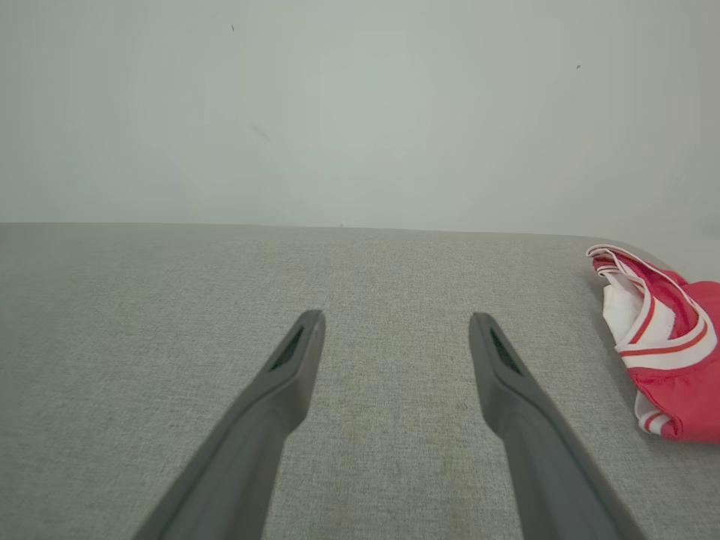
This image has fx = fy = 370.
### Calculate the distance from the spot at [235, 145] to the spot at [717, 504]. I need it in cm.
About 73.6 cm.

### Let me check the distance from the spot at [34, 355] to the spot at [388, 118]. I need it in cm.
About 54.3 cm.

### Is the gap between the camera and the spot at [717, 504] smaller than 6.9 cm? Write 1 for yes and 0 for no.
0

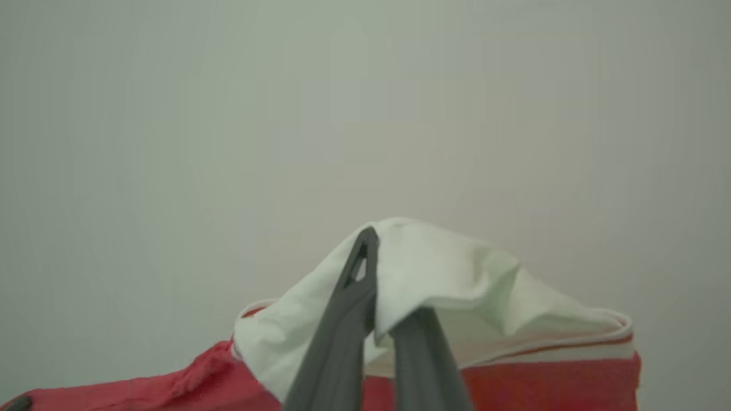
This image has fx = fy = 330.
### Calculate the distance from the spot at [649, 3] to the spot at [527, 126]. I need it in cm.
About 16.4 cm.

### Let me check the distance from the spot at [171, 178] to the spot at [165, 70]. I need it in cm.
About 13.2 cm.

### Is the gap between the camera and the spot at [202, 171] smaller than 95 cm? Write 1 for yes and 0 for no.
1

